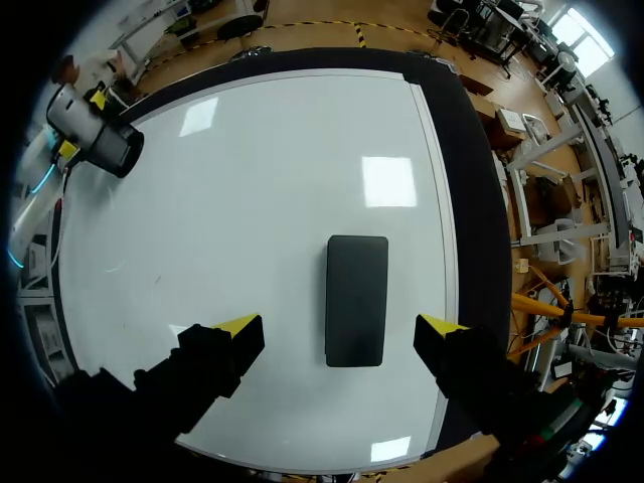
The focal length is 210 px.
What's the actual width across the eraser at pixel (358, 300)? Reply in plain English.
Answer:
My estimate is 4.6 centimetres.
